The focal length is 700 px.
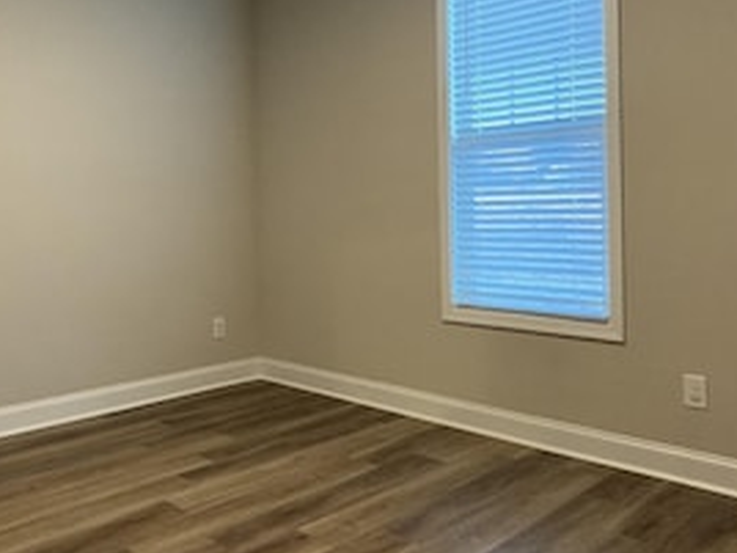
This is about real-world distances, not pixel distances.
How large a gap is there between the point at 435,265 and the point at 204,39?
1.99 meters

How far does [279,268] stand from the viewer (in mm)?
4567

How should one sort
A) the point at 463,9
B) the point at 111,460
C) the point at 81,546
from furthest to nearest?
the point at 463,9 → the point at 111,460 → the point at 81,546

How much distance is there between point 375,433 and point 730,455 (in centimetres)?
146

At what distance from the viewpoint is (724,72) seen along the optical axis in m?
2.94

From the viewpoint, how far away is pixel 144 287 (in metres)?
3.98

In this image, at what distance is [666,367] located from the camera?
3173mm

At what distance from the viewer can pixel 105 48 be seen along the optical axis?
11.9 feet

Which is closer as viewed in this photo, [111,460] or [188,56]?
[111,460]

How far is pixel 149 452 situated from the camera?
320cm

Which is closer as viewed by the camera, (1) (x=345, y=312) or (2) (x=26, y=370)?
(2) (x=26, y=370)

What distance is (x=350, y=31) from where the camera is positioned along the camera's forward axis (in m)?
4.05

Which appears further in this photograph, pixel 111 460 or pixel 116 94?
pixel 116 94

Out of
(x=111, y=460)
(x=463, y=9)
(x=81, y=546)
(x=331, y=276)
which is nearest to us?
(x=81, y=546)

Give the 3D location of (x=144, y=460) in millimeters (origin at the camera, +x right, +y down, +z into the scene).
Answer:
(-1020, 809, 3091)

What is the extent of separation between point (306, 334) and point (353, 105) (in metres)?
1.44

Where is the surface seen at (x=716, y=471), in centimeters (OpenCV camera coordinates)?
(129, 73, 308)

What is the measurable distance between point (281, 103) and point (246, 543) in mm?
2853

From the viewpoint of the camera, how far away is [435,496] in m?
2.88

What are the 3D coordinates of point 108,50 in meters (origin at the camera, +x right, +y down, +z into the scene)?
(-1.47, -1.27, 3.66)

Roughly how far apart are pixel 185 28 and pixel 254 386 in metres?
2.28

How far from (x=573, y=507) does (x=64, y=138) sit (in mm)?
2896

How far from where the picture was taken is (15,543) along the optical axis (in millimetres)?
2295
